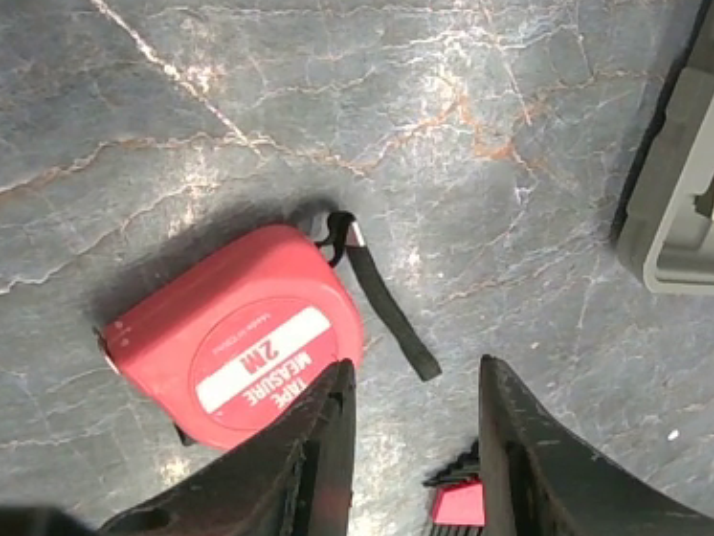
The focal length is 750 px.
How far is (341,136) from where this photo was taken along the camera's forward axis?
8.35 inches

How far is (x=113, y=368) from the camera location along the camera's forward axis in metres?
0.211

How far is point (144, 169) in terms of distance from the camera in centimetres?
19.1

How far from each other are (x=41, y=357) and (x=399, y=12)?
0.131 metres

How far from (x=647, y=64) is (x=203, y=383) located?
18.1 cm

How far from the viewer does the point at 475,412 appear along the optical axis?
291mm

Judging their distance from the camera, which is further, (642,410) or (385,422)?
(642,410)

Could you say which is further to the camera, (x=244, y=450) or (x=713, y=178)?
(x=713, y=178)

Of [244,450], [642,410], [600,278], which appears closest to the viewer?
[244,450]

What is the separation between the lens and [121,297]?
20.3 centimetres

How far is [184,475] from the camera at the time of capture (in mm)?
239

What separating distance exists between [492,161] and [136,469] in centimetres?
14.5

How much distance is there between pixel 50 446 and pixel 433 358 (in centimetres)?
12.2

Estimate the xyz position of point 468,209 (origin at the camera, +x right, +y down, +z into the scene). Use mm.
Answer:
(37, -19, 244)

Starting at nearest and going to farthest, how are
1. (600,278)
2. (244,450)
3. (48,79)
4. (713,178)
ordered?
(244,450), (48,79), (713,178), (600,278)

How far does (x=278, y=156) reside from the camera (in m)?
0.206

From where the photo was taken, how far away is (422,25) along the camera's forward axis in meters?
0.208

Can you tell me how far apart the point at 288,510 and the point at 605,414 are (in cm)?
28.6

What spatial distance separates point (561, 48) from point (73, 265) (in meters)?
0.156

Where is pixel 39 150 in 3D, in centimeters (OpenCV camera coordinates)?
(-7.2, -2.7, 17.9)

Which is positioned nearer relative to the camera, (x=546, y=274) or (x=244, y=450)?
(x=244, y=450)

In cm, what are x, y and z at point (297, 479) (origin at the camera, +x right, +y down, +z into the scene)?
(-0.7, 2.5, 8.8)

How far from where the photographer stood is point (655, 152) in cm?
25.9
